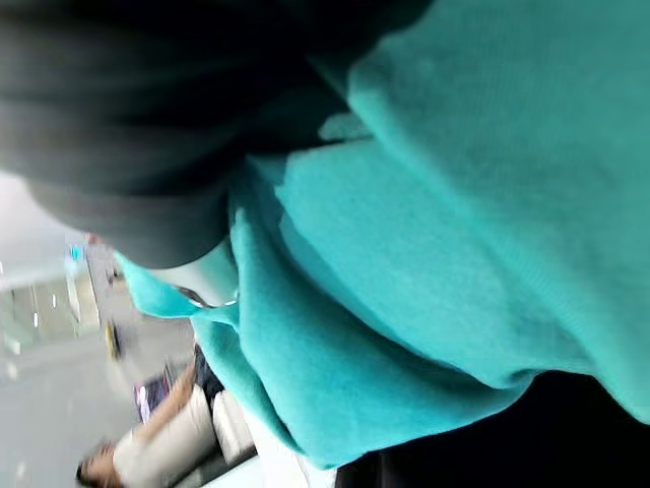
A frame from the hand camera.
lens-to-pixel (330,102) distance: 6.1 cm
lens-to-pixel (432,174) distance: 5.6 cm
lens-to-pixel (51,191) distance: 6.4 cm
